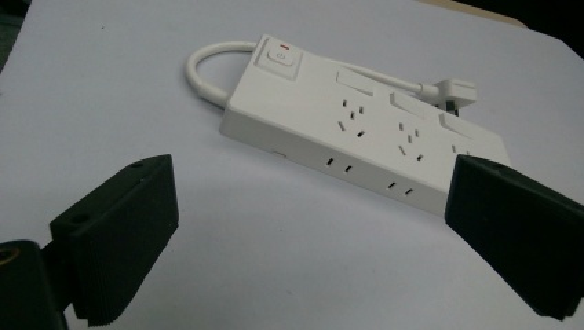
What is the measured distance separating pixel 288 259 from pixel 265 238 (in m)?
0.02

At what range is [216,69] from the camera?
218mm

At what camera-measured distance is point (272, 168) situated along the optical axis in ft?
0.61

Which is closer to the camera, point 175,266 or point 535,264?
point 535,264

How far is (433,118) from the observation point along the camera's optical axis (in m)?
0.23

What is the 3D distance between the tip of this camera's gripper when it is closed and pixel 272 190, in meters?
0.07

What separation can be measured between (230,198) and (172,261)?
0.143ft

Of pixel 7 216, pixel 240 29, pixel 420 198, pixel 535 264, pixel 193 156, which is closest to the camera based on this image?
pixel 535 264

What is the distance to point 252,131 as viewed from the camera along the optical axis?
0.18 meters

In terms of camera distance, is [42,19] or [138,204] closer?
[138,204]

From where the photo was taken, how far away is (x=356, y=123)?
7.76 inches

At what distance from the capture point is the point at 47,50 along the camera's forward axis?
180 millimetres

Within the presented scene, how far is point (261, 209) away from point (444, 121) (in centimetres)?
15.9

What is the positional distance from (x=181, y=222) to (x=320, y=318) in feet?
0.27

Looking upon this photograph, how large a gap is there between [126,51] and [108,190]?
167 mm

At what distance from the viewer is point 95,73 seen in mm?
182

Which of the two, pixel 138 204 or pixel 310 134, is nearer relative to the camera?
pixel 138 204

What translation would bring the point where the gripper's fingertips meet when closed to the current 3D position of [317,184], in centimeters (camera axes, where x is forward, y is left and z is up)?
(7.8, -0.6, -1.0)

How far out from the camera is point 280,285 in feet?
0.48

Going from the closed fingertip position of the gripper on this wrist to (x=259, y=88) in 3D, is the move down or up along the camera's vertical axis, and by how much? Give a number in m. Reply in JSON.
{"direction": "up", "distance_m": 0.050}

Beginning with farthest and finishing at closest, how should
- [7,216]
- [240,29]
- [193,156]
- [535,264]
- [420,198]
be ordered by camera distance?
[240,29]
[420,198]
[193,156]
[7,216]
[535,264]

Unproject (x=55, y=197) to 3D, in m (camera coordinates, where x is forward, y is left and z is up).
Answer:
(0.136, 0.109, -0.015)

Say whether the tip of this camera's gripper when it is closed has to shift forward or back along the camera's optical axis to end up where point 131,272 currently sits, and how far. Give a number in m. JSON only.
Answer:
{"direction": "back", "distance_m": 0.041}

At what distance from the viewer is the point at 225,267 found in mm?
144

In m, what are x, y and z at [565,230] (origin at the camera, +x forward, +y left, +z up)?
(0.064, -0.059, -0.014)

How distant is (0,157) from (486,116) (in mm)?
382

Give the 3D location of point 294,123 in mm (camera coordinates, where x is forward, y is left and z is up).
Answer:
(179, -1, 25)
